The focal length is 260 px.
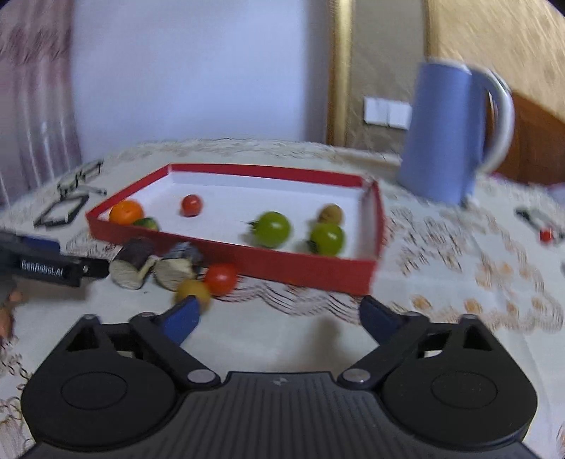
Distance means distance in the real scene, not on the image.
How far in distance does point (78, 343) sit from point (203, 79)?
41.61 inches

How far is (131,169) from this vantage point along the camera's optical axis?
508mm

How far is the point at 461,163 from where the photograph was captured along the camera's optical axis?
1.050ft

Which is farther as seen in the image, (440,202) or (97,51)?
(97,51)

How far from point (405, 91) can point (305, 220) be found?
77.6cm

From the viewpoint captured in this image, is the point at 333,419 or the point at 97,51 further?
the point at 97,51

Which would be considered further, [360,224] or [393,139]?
[393,139]

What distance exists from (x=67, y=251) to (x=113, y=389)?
11.35 inches

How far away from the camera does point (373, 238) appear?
0.23 metres

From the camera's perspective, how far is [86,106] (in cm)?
92.2

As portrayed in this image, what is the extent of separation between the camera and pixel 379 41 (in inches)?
26.50

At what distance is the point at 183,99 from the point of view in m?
0.91

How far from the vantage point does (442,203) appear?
358 mm

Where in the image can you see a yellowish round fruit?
(192, 290)

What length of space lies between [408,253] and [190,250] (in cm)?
20.5

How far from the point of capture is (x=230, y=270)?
19.6 centimetres

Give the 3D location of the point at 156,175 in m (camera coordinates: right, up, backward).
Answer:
(-0.187, 0.092, -0.366)

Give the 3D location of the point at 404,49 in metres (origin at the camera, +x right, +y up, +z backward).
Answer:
(0.434, 0.644, -0.670)
